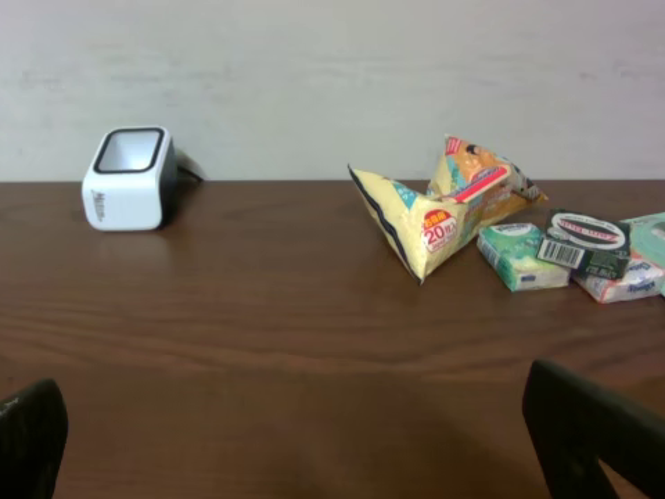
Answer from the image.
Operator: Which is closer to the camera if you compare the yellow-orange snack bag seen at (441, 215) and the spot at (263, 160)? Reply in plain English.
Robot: Comparing the yellow-orange snack bag seen at (441, 215) and the spot at (263, 160), the smaller distance from the camera belongs to the yellow-orange snack bag seen at (441, 215).
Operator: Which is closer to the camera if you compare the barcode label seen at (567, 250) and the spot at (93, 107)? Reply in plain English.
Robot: Comparing the barcode label seen at (567, 250) and the spot at (93, 107), the smaller distance from the camera belongs to the barcode label seen at (567, 250).
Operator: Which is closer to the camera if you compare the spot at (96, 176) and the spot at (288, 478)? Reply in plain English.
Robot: Comparing the spot at (96, 176) and the spot at (288, 478), the smaller distance from the camera belongs to the spot at (288, 478).
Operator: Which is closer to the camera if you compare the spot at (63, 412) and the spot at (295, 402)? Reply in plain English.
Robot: Comparing the spot at (63, 412) and the spot at (295, 402), the smaller distance from the camera belongs to the spot at (63, 412).
